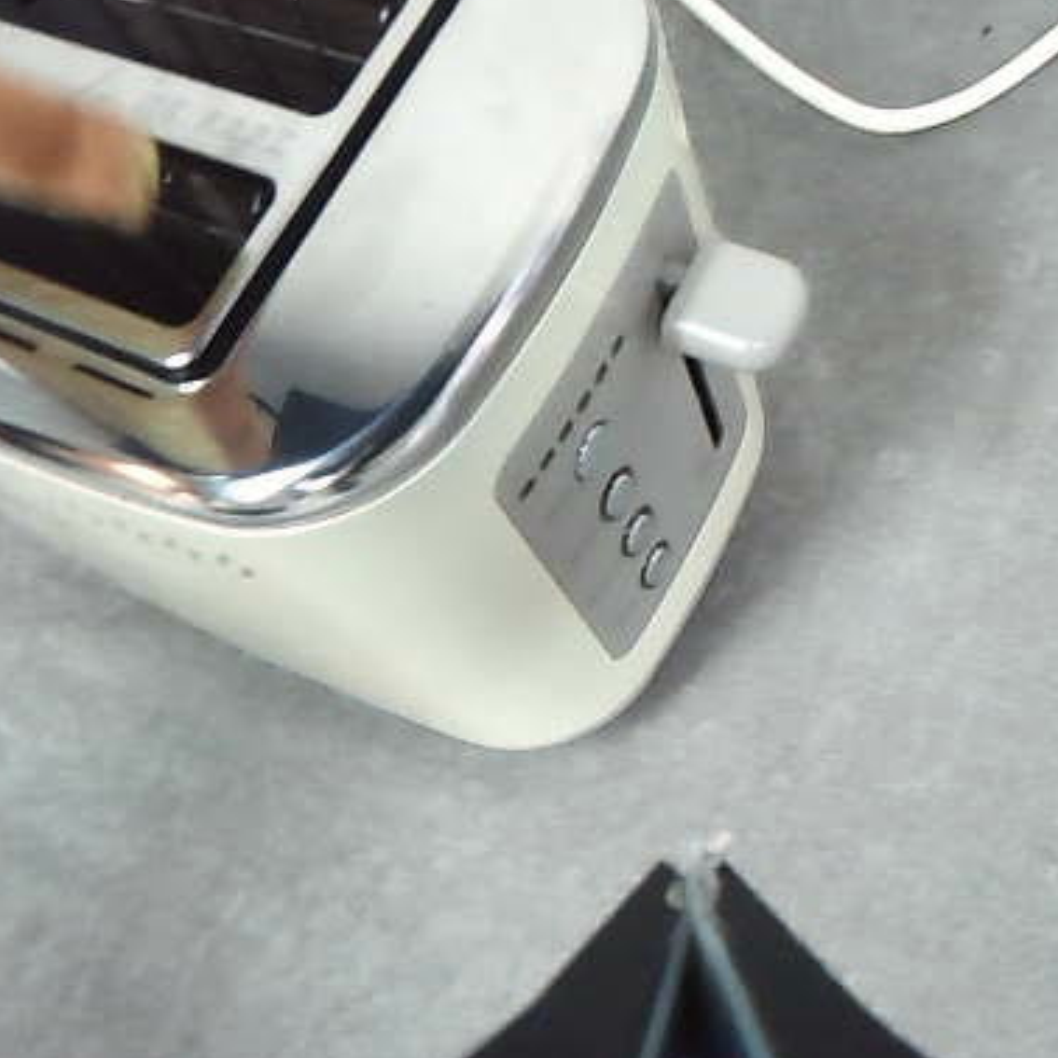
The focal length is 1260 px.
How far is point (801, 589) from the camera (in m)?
0.401
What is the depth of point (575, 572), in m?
0.305
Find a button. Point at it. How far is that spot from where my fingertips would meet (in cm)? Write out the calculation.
Where the fingertips would meet: pixel (717, 947), depth ≈ 12.3 cm
Button: pixel (734, 309), depth ≈ 27.9 cm
Forward = object depth − fingertip depth = 27.9 − 12.3 = 15.6 cm
Right of the fingertips ≈ 0.5 cm
Down from the fingertips ≈ -10.4 cm
Total distance = √(forward² + right² + down²) = √(15.6² + 0.5² + (-10.4)²) = 18.8 cm
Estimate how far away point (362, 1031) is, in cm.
37.8
